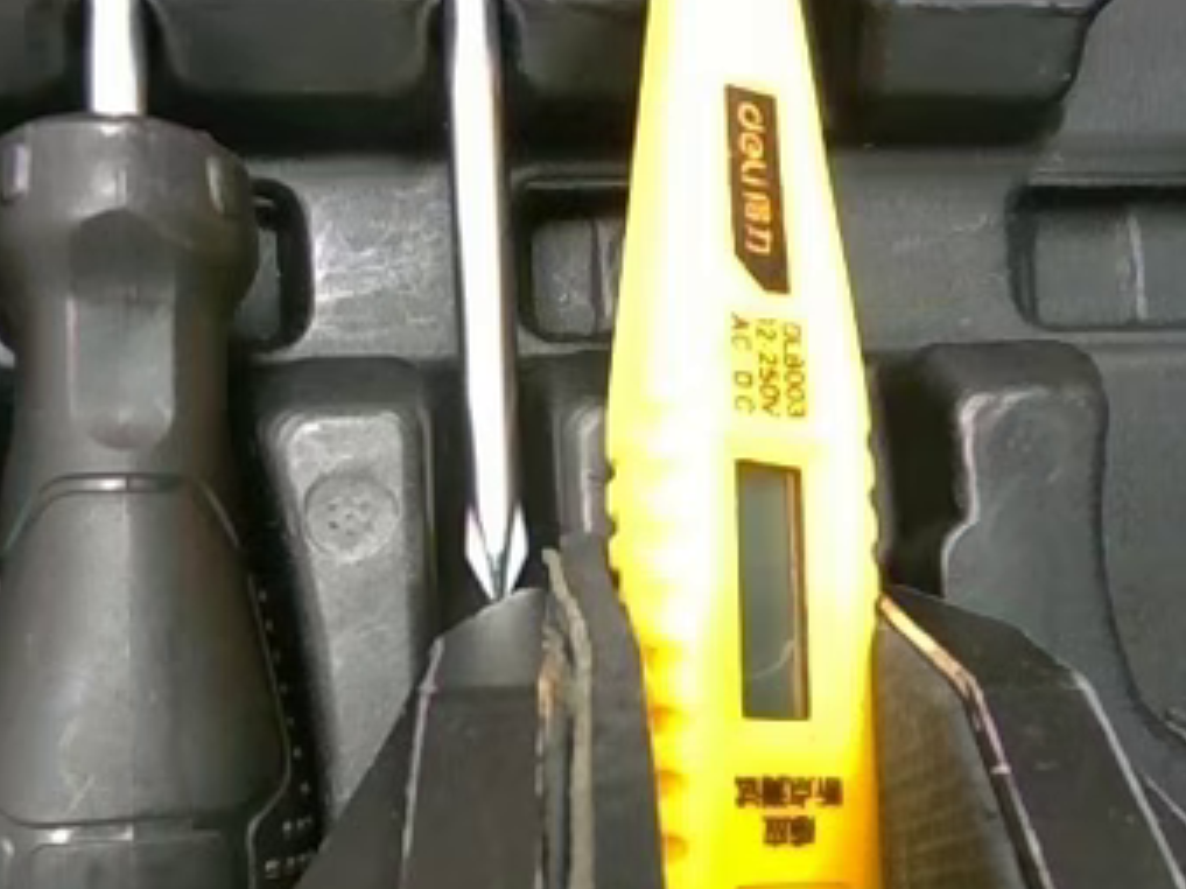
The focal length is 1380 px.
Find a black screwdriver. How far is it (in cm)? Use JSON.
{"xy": [96, 684], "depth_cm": 9.4}
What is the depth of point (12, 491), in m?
0.100
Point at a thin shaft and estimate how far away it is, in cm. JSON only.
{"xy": [460, 155], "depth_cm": 11.2}
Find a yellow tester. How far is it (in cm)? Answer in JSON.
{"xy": [725, 264], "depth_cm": 9.6}
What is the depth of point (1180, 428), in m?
0.123
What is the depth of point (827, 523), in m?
0.094
